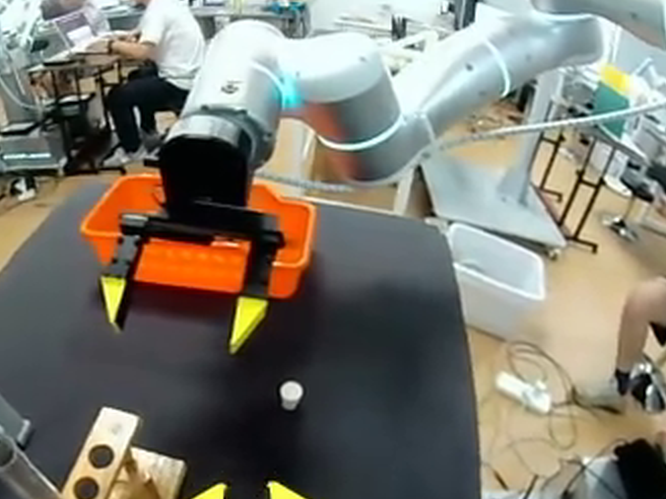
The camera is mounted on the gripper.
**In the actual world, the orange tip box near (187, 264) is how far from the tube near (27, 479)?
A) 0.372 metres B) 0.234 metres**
A

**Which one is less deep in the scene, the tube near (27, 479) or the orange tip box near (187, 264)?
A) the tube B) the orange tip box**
A

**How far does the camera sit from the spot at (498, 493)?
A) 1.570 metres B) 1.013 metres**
B

